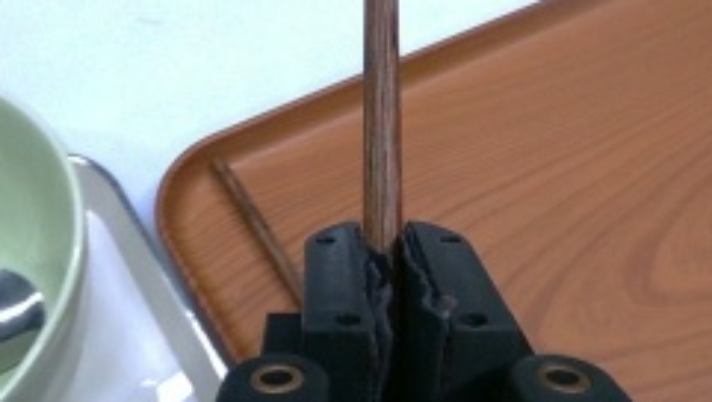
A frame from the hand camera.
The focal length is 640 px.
- Pixel 589,31 vs the wooden tray seen at 654,169: is the first one nearer the camera? True or false?
- False
- At what distance from the camera does the small shiny plate seen at 140,359 appear?
- I'd say 18.6 cm.
- Distance of pixel 279,252 from the lens?
- Looks like 20.7 cm.
- camera to pixel 125,379 distance pls
- It's 18.1 cm away.
- Where along the depth axis is pixel 146,394, counting from the camera?
- That's 18.0 cm.
